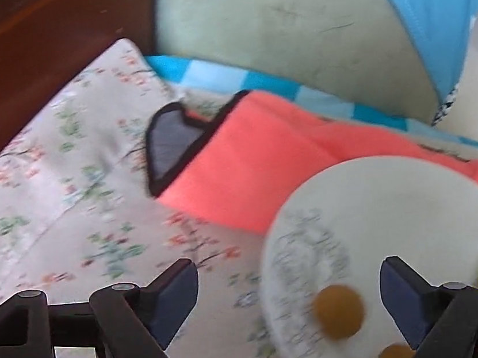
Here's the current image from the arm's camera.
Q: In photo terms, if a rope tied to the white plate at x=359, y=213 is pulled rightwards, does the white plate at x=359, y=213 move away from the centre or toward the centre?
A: Away from the centre.
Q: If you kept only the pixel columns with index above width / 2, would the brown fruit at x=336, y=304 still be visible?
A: Yes.
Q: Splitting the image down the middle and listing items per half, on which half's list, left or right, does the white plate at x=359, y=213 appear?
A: Right.
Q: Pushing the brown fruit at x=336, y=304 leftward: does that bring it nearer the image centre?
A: Yes.
